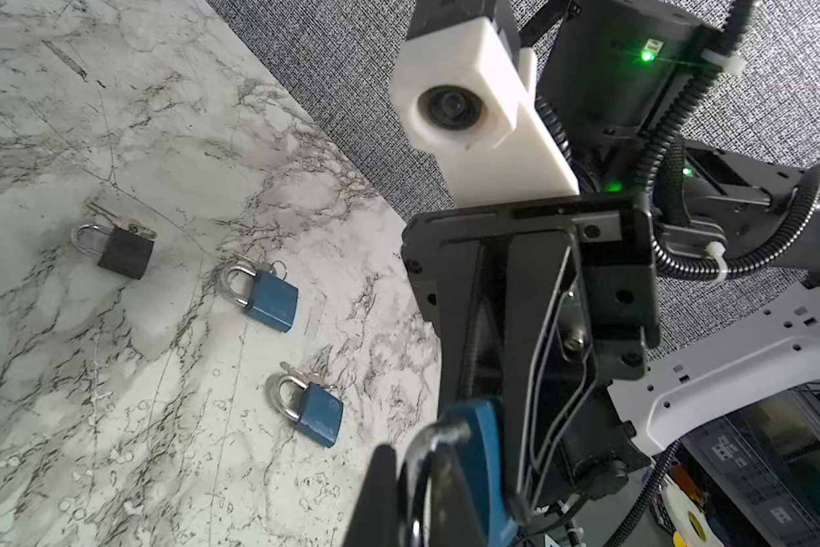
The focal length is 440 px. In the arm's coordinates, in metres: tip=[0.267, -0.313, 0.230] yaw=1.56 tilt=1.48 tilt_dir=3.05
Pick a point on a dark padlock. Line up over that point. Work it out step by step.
Dark padlock: at (122, 254)
Spot straight below the gripper: (405, 474)
Error right in the image ≈ -0.080 m
Error up in the image ≈ 0.201 m
Image right, in the arm's axes = (cos(yaw), sin(yaw)) = (cos(1.56), sin(1.56)) = (0.011, 1.000)
Image up, in the arm's axes = (-sin(yaw), cos(yaw)) = (-1.000, 0.011)
Move = error right · image right + error up · image up = -0.080 · (0.011, 1.000) + 0.201 · (-1.000, 0.011) = (-0.202, -0.078) m
Target = tip + move = (0.267, -0.313) + (-0.202, -0.078) = (0.065, -0.391) m
Distance to move = √((-0.202)² + (-0.078)²) = 0.217 m
Lined up already (within 0.02 m)? 0.217 ≥ 0.02, so no
